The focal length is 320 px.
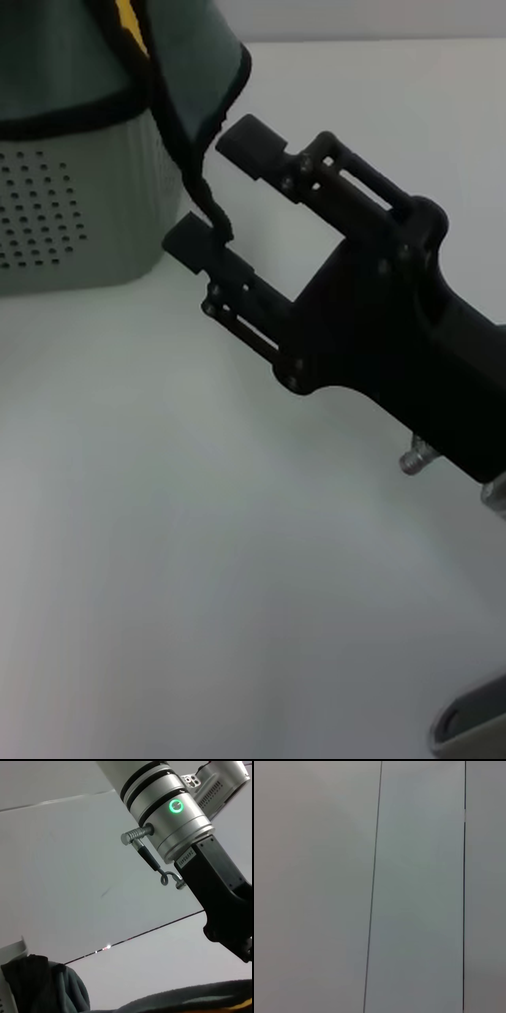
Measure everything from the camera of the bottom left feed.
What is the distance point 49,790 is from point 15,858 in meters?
0.154

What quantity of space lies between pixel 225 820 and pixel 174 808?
563 millimetres

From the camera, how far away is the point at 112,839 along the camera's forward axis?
0.726 meters

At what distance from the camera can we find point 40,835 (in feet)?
2.147

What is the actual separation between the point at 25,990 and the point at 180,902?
0.578 metres

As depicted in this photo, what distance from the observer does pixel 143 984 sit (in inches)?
29.52

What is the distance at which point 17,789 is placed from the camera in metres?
0.601

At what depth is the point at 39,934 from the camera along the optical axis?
0.746m

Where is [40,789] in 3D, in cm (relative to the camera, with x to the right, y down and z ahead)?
(-16.5, -18.8, 61.6)

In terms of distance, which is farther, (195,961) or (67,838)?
(195,961)

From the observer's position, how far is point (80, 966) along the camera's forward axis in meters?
0.804

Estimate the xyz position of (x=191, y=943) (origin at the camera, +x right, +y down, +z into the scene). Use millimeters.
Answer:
(174, 151, 841)

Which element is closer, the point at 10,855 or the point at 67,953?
the point at 10,855

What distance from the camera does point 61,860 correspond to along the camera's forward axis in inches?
27.38

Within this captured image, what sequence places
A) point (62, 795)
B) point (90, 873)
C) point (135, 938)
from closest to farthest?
point (62, 795) → point (90, 873) → point (135, 938)

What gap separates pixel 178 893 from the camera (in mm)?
879

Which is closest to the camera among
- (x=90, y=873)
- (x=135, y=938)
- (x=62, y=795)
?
(x=62, y=795)

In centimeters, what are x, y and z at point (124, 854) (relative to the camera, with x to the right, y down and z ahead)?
(-0.3, -7.7, 75.6)

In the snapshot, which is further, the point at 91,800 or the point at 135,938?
the point at 135,938

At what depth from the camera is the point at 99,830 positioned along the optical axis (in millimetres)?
703

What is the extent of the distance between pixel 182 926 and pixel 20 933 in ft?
1.429

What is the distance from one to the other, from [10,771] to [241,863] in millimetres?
664

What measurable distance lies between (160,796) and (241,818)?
0.606 m
